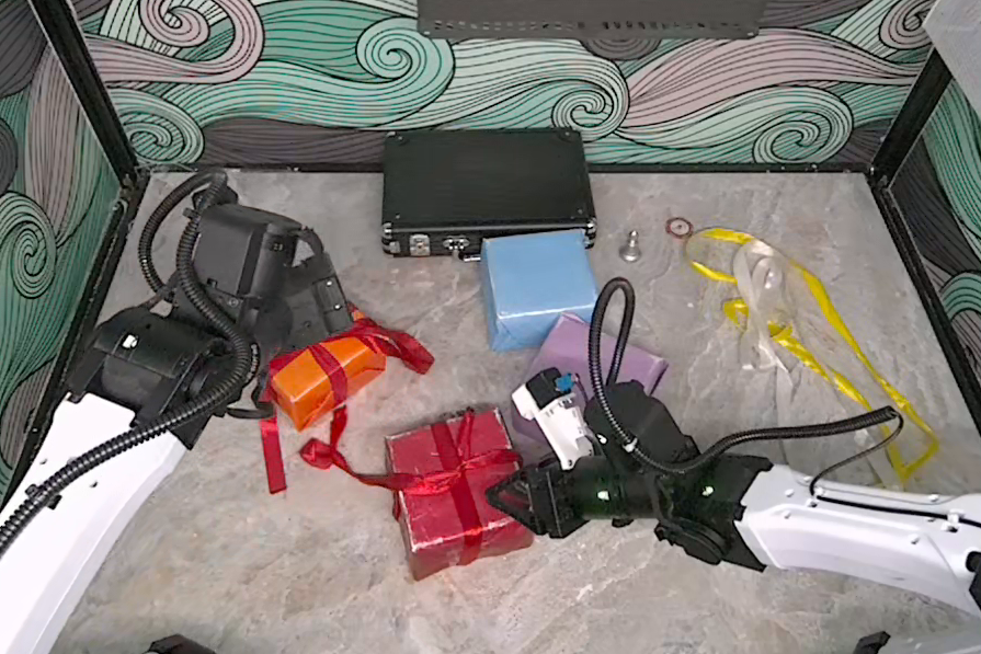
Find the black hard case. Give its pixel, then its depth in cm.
(464, 190), 116.1 cm
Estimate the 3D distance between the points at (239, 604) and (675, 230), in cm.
74.4
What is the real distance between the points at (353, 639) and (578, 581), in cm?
23.9
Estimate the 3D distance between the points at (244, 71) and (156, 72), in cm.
14.4
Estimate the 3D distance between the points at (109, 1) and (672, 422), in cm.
89.4
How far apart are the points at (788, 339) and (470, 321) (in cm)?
41.5
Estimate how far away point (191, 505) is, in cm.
89.8
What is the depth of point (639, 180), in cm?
123.1
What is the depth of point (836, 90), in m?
1.180
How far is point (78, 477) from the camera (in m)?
0.429
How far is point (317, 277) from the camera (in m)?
0.671
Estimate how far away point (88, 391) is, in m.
0.460
